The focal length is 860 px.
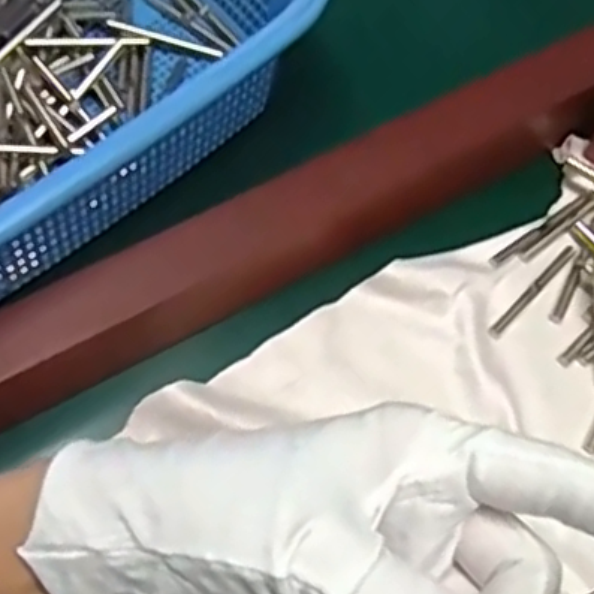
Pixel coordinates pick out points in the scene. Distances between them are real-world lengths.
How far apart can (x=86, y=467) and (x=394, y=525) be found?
80 millimetres

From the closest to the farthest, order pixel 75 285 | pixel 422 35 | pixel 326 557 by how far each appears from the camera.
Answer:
pixel 326 557, pixel 75 285, pixel 422 35

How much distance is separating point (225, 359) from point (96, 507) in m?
0.132

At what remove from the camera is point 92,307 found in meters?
0.301

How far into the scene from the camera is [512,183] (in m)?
0.386

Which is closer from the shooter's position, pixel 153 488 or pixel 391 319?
pixel 153 488

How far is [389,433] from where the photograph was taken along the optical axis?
214 mm

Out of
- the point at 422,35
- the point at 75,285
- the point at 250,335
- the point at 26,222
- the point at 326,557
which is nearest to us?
the point at 326,557

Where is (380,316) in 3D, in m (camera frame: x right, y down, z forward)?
(0.033, 0.008, 0.348)

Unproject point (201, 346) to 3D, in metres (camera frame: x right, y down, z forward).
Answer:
(-0.038, 0.020, 0.337)

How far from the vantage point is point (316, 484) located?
196mm

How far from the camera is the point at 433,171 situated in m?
0.348

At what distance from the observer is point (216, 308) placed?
0.337m

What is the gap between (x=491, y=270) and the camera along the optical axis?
0.360 metres

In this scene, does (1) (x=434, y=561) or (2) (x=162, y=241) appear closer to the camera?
(1) (x=434, y=561)

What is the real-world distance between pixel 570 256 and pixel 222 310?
0.146 metres

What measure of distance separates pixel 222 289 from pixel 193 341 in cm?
2.6

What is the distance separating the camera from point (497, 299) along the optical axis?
0.354m

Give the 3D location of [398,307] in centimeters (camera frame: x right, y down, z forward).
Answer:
(4.0, 0.5, 34.9)

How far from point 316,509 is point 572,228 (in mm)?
224

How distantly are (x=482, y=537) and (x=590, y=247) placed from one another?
188 mm

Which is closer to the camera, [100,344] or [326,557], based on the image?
[326,557]

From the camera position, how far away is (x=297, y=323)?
0.344 m
